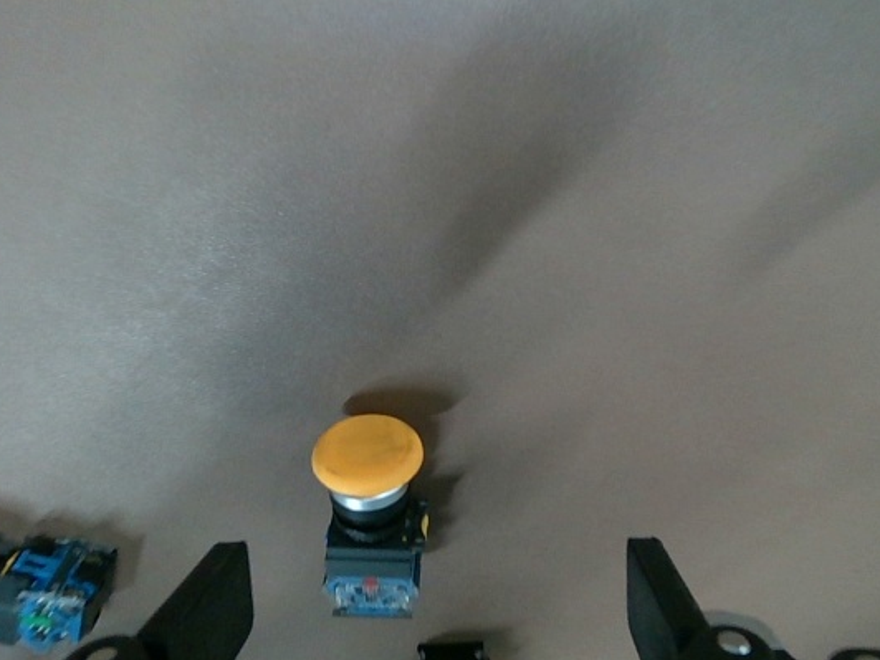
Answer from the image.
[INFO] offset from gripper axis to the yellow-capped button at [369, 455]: Left: 27mm, up: 5mm
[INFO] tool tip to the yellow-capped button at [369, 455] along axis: 59mm
